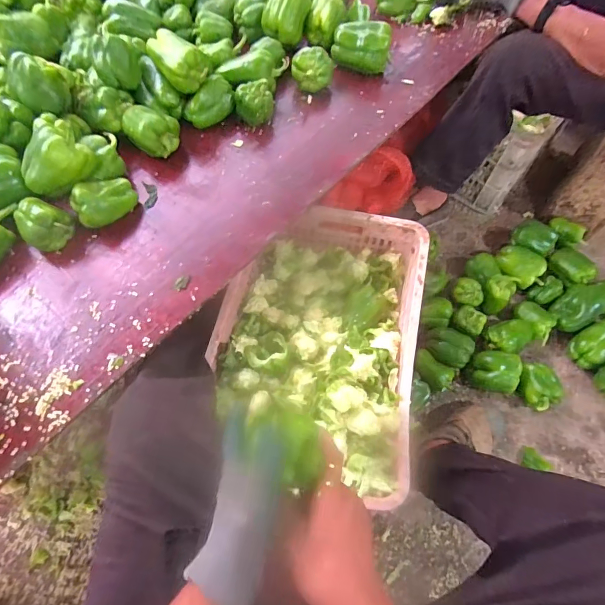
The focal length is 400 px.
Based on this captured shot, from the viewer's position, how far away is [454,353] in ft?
2.981

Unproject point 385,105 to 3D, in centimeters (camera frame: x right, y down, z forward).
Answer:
(17.6, -41.9, 85.6)

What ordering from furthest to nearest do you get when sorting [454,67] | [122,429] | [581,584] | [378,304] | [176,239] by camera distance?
1. [454,67]
2. [378,304]
3. [176,239]
4. [122,429]
5. [581,584]

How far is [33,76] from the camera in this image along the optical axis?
2.164ft

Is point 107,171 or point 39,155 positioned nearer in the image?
point 39,155

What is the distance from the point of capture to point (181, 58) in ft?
2.346

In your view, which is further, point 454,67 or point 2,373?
point 454,67

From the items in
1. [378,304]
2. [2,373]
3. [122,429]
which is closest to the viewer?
[122,429]

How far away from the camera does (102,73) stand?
2.368 feet

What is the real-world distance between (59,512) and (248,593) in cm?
64.2

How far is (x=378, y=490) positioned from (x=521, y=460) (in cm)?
46.5

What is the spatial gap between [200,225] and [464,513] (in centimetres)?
64.4

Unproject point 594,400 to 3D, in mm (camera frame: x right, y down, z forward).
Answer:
(705, 235, 972)

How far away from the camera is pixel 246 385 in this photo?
677 millimetres

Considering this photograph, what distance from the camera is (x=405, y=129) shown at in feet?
3.213

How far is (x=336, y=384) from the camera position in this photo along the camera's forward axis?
0.609m

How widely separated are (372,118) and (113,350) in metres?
0.663

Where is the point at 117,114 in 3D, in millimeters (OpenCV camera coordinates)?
(-338, -344, 738)

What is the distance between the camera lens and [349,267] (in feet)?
2.778

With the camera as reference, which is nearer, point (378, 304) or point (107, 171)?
point (107, 171)

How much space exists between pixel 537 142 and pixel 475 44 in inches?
10.97

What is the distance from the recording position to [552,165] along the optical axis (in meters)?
1.302

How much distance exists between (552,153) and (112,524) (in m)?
1.521
